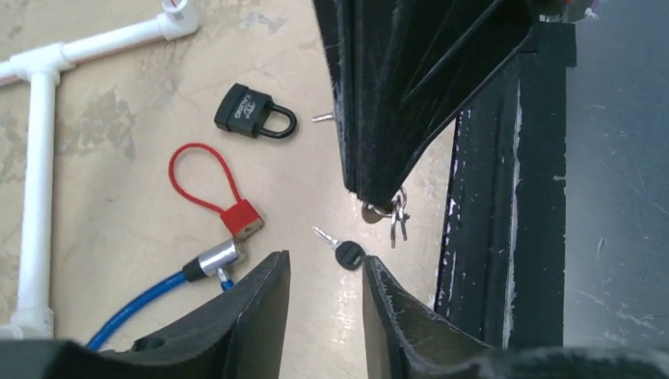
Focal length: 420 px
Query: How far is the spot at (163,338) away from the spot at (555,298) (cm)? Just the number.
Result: 37.7
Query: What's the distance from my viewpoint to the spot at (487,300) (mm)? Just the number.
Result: 374
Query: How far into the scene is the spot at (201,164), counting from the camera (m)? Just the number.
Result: 0.477
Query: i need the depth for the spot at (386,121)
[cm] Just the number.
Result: 12.3
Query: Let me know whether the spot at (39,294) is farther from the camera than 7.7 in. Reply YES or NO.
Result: YES
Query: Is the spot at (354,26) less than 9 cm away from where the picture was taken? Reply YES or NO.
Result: NO
